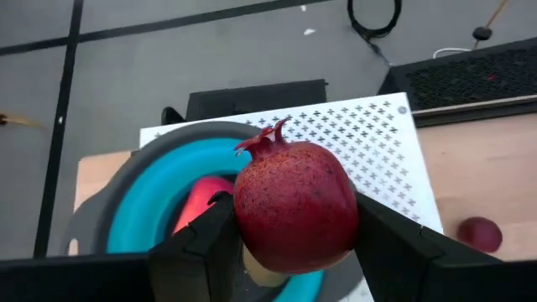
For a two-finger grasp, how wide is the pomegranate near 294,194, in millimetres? Just about 39 mm.
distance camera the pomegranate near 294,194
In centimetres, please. Depth: 8.1 cm.
